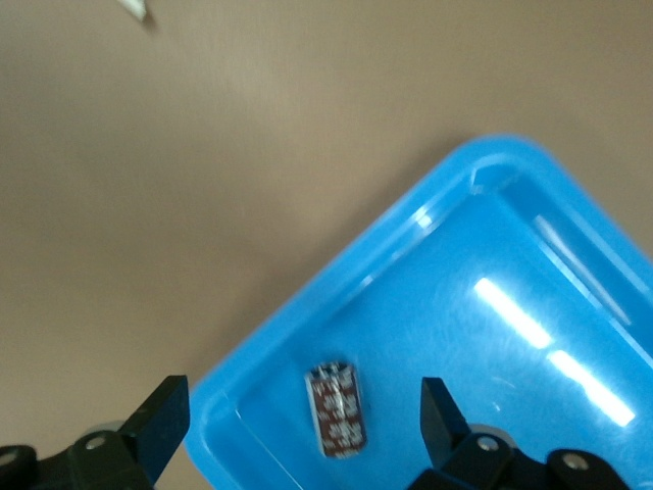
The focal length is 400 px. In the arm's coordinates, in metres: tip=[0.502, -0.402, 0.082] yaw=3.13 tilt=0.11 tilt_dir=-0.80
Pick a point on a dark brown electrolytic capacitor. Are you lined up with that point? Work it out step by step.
Dark brown electrolytic capacitor: pixel (332, 385)
Spot straight below the gripper: (324, 347)
Error right in the image ≈ 0.007 m
Error up in the image ≈ -0.015 m
Image right, in the arm's axes = (cos(yaw), sin(yaw)) = (cos(3.13), sin(3.13)) = (-1.000, 0.012)
Image up, in the arm's axes = (-sin(yaw), cos(yaw)) = (-0.012, -1.000)
Move = error right * image right + error up * image up = 0.007 * (-1.000, 0.012) + (-0.015) * (-0.012, -1.000) = (-0.007, 0.015) m
New position = tip + move = (0.502, -0.402) + (-0.007, 0.015) = (0.495, -0.387) m
Length of the move = sqrt((-0.007)^2 + 0.015^2) = 0.017 m
Lined up (within 0.02 m)? 0.017 < 0.02, so yes
